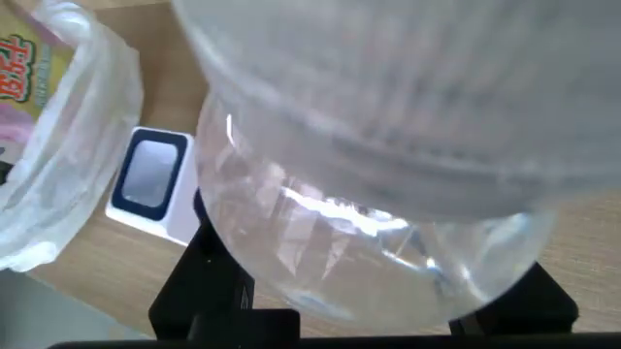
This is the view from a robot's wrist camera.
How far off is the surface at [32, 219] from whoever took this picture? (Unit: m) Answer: The camera is 0.374 meters from the surface at [32, 219].
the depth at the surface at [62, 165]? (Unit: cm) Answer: I'd estimate 37.8 centimeters.
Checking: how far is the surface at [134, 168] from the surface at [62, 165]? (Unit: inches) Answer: I get 3.9 inches.
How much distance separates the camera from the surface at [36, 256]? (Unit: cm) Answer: It's about 39.7 centimeters away.
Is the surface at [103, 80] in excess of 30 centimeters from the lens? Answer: yes
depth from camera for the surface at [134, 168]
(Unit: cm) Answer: The surface at [134, 168] sits about 35.9 centimeters away.
